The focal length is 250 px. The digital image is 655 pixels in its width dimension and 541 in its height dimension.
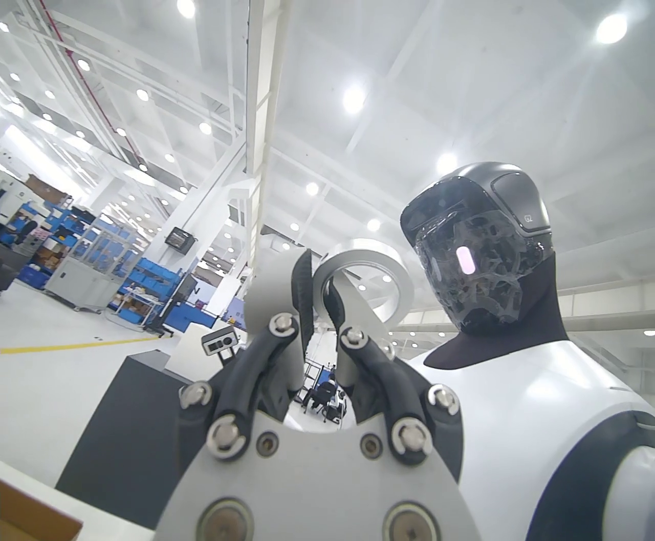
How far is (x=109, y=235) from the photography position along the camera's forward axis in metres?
5.06

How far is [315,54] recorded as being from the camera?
3.18 metres

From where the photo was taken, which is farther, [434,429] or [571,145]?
[571,145]

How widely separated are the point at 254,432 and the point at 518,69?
4276 mm

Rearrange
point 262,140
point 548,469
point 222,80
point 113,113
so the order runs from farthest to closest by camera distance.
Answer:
point 113,113
point 262,140
point 222,80
point 548,469

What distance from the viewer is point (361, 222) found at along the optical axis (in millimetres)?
5813

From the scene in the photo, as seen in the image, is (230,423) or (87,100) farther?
(87,100)

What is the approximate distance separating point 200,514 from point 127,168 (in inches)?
342.57

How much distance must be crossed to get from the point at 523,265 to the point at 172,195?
26.080 ft

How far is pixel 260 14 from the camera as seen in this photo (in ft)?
8.69

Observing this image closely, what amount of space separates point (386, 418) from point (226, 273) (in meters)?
8.09

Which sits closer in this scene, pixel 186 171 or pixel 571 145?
pixel 571 145

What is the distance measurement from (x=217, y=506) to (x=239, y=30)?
4.69 m

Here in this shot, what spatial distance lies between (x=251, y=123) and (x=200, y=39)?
1.32 m

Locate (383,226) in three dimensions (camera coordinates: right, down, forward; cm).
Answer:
(146.1, -109.3, 560.6)

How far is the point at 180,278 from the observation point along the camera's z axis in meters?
5.82

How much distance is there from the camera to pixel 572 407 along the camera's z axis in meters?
0.19

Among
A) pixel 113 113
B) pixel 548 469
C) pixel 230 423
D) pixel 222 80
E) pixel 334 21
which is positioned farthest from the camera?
pixel 113 113

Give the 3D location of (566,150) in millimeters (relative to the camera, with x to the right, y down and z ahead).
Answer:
(3495, -1738, 3161)

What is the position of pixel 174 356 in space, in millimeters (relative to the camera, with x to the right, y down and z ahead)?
(-709, 402, 1171)

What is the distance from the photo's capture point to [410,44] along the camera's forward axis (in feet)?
8.94

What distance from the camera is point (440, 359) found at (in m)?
0.33

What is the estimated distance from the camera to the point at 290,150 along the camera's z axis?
4.69 m
